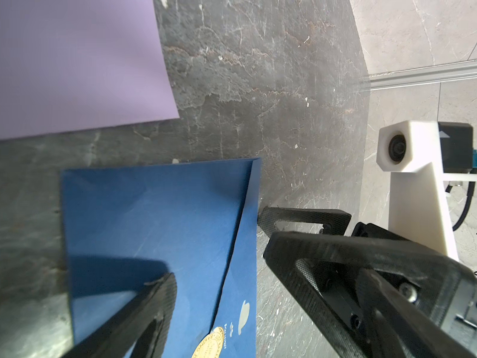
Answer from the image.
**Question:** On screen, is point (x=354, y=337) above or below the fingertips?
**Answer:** below

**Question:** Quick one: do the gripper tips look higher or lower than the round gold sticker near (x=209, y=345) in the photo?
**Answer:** higher

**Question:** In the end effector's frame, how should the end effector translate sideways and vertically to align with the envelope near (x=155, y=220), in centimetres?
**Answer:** left: 5.2 centimetres, then up: 2.7 centimetres

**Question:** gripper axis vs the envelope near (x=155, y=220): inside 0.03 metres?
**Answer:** no

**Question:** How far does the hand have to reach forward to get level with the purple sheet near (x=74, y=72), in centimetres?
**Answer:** 1.0 centimetres

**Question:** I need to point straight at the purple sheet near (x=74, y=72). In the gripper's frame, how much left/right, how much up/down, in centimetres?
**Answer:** left: 6.4 centimetres, then up: 8.5 centimetres

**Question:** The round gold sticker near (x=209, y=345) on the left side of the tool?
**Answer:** yes

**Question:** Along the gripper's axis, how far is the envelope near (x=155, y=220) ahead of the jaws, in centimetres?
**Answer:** 1.1 centimetres

